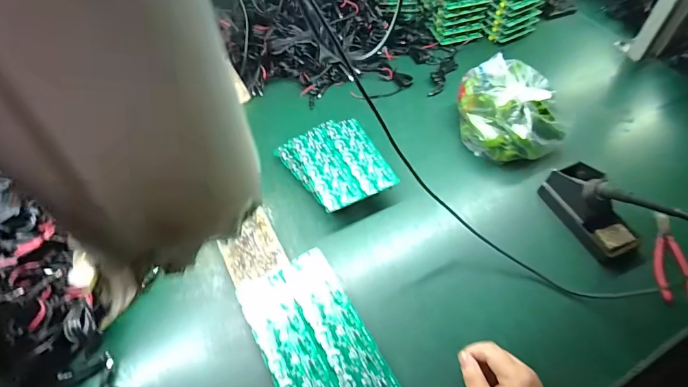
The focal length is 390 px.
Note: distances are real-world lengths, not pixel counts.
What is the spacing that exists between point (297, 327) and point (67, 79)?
0.43 metres

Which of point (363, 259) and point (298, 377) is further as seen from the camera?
point (363, 259)

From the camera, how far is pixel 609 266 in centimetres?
54.5

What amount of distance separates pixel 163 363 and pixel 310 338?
195 mm

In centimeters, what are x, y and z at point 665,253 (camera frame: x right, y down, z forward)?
(49.1, 9.2, 55.8)

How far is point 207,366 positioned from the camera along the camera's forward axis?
20.44 inches

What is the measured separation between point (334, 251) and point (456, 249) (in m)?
0.19

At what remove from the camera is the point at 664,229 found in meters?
0.57

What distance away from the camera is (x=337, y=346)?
0.50 meters

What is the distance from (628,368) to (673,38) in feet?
2.52

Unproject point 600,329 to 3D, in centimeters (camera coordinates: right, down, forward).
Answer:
(35.0, 18.5, 50.8)

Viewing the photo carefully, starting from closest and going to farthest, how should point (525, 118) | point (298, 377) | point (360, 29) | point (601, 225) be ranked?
point (298, 377)
point (601, 225)
point (525, 118)
point (360, 29)

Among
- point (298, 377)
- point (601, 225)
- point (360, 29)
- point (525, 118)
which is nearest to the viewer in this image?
point (298, 377)

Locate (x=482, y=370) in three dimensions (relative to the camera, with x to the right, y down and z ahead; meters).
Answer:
(0.156, 0.199, 0.431)

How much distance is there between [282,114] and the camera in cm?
80.1

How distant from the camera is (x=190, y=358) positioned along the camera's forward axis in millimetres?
529

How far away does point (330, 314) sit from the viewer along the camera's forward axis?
1.709 ft

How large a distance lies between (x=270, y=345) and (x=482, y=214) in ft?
1.24

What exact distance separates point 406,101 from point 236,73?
36.1cm

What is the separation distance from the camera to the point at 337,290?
0.54 metres

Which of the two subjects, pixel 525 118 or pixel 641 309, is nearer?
pixel 641 309

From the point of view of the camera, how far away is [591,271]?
54.9cm
